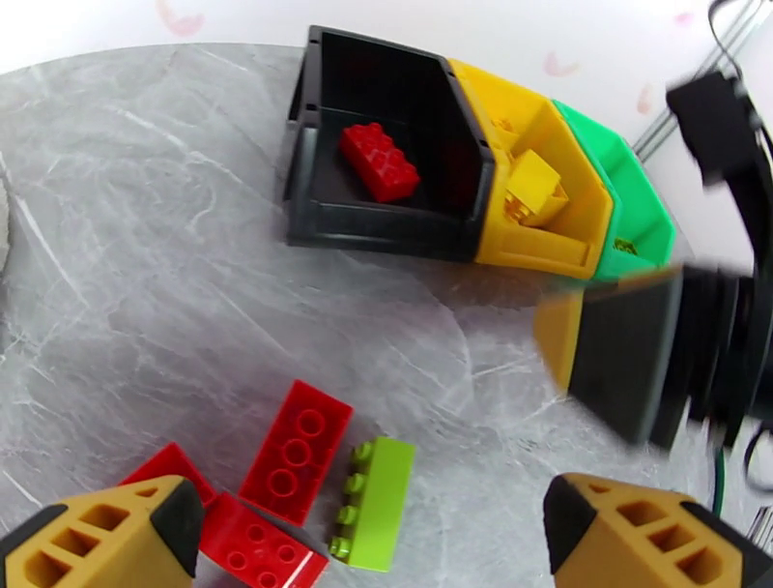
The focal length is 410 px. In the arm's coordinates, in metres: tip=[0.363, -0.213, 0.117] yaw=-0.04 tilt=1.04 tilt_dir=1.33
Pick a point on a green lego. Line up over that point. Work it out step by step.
Green lego: at (377, 486)
Spot straight below the gripper: (316, 507)
Offset right in the picture: about 0.026 m
Offset up in the picture: about 0.011 m
Picture right, in the arm's axes = (cos(yaw), sin(yaw)) = (cos(-0.04), sin(-0.04)) = (0.999, -0.040)
Picture up, in the arm's axes = (-sin(yaw), cos(yaw)) = (0.040, 0.999)
Move = offset right * picture right + offset up * picture up = 0.026 * (0.999, -0.040) + 0.011 * (0.040, 0.999) = (0.026, 0.010) m
Target = tip + move = (0.363, -0.213) + (0.026, 0.010) = (0.389, -0.203) m
Distance to move = sqrt(0.026^2 + 0.010^2) = 0.028 m
Lined up already (within 0.02 m)? 0.028 >= 0.02, so no
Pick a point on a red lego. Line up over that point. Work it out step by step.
Red lego: at (285, 476)
Spot straight below the gripper: (316, 507)
Offset right in the picture: about -0.015 m
Offset up in the picture: about 0.014 m
Picture right, in the arm's axes = (cos(yaw), sin(yaw)) = (cos(-0.04), sin(-0.04)) = (0.999, -0.040)
Picture up, in the arm's axes = (-sin(yaw), cos(yaw)) = (0.040, 0.999)
Move = offset right * picture right + offset up * picture up = -0.015 * (0.999, -0.040) + 0.014 * (0.040, 0.999) = (-0.014, 0.015) m
Target = tip + move = (0.363, -0.213) + (-0.014, 0.015) = (0.349, -0.198) m
Distance to move = sqrt((-0.014)^2 + 0.015^2) = 0.021 m
Lined up already (within 0.02 m)? 0.021 >= 0.02, so no
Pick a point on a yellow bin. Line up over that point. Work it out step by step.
Yellow bin: at (519, 121)
Spot straight below the gripper: (316, 507)
Offset right in the picture: about 0.168 m
Offset up in the picture: about 0.329 m
Picture right, in the arm's axes = (cos(yaw), sin(yaw)) = (cos(-0.04), sin(-0.04)) = (0.999, -0.040)
Picture up, in the arm's axes = (-sin(yaw), cos(yaw)) = (0.040, 0.999)
Move = offset right * picture right + offset up * picture up = 0.168 * (0.999, -0.040) + 0.329 * (0.040, 0.999) = (0.181, 0.322) m
Target = tip + move = (0.363, -0.213) + (0.181, 0.322) = (0.544, 0.109) m
Distance to move = sqrt(0.181^2 + 0.322^2) = 0.369 m
Lined up already (within 0.02 m)? 0.369 >= 0.02, so no
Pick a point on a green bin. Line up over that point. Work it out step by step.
Green bin: at (640, 235)
Spot straight below the gripper: (316, 507)
Offset right in the picture: about 0.315 m
Offset up in the picture: about 0.236 m
Picture right, in the arm's axes = (cos(yaw), sin(yaw)) = (cos(-0.04), sin(-0.04)) = (0.999, -0.040)
Picture up, in the arm's axes = (-sin(yaw), cos(yaw)) = (0.040, 0.999)
Move = offset right * picture right + offset up * picture up = 0.315 * (0.999, -0.040) + 0.236 * (0.040, 0.999) = (0.324, 0.223) m
Target = tip + move = (0.363, -0.213) + (0.324, 0.223) = (0.687, 0.010) m
Distance to move = sqrt(0.324^2 + 0.223^2) = 0.393 m
Lined up already (within 0.02 m)? 0.393 >= 0.02, so no
